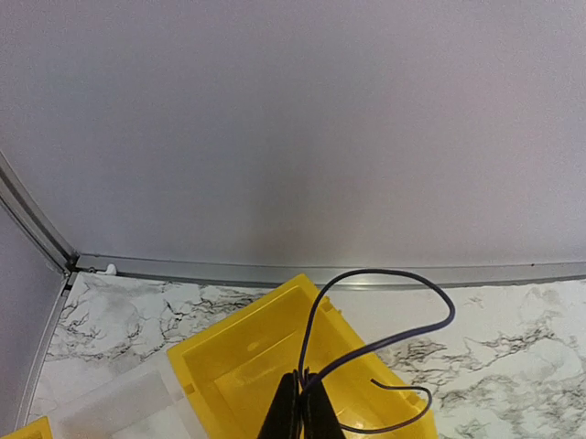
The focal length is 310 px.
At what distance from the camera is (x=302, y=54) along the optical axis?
6.69 inches

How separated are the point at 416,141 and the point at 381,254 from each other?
0.14 metres

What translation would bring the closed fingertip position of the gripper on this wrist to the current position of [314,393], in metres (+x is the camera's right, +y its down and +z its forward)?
(0.003, -0.007, -0.016)

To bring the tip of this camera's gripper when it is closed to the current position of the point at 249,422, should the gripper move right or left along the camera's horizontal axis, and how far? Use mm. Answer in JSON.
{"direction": "left", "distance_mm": 42}

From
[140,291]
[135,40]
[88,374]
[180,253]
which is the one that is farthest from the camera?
[180,253]

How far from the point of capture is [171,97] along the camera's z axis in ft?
0.64

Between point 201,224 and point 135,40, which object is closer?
point 135,40

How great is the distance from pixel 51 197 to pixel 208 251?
20.8 cm

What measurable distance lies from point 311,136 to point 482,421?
0.939ft

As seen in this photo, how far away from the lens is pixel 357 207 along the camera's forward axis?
0.27 metres

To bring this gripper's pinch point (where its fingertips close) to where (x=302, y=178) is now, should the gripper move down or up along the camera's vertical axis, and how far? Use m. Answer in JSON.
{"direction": "up", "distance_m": 0.091}

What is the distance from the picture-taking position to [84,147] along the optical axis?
23.1 centimetres

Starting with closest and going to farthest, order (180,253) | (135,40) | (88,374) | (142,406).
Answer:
(135,40) < (142,406) < (88,374) < (180,253)

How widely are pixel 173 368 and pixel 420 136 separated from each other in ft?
0.79

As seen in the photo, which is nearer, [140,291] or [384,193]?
[384,193]

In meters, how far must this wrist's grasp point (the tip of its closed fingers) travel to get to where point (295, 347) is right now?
0.18

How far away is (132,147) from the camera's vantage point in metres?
0.23

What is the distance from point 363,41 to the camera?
160mm

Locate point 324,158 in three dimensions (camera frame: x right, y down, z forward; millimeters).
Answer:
(20, -51, 230)

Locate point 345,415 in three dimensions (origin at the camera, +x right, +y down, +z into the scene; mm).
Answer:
(39, 159, 224)

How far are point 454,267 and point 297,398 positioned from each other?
29.6cm

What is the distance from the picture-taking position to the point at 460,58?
0.16 meters

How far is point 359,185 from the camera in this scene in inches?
9.73

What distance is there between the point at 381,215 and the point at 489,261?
0.532 ft

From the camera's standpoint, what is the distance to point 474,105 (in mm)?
181

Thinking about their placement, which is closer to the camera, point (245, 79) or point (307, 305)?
point (245, 79)

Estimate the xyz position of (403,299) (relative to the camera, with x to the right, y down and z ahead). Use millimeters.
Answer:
(106, 75, 297)
